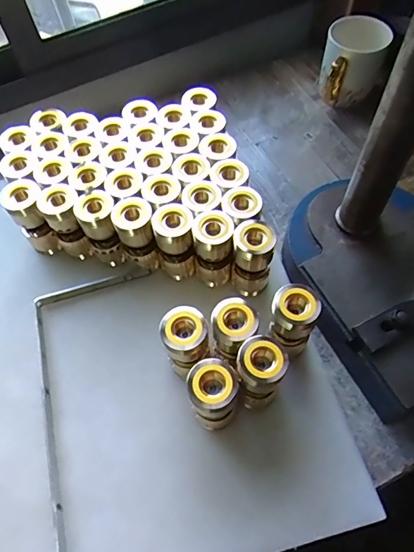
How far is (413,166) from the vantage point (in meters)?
0.571

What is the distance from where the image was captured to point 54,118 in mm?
502

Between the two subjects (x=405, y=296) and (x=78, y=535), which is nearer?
(x=78, y=535)

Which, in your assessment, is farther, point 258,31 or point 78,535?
point 258,31

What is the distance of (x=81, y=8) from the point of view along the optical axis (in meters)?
1.450

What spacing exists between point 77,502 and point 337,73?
576 mm

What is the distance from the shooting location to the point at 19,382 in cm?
42.3

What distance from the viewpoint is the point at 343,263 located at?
0.432 meters

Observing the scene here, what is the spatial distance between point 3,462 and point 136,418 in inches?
5.09

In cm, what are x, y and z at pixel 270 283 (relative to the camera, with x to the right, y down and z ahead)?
(7.2, 0.8, 47.0)

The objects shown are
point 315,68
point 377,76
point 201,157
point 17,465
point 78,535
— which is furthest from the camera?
point 315,68

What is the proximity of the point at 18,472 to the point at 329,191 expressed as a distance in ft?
1.421

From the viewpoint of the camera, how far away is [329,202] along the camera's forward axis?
473mm

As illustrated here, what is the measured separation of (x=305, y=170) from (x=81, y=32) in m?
0.349

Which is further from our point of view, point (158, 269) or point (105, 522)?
point (158, 269)

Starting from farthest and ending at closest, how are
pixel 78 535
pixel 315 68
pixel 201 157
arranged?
1. pixel 315 68
2. pixel 201 157
3. pixel 78 535

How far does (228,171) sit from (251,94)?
255 mm

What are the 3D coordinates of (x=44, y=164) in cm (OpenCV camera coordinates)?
(-18.2, -12.4, 46.3)

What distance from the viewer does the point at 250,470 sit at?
38.1 centimetres

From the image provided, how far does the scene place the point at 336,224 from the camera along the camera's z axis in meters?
0.458

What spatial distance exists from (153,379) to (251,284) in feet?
0.473

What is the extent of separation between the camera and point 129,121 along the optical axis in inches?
19.23

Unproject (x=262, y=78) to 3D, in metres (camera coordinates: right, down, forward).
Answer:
(0.091, -0.320, 0.672)
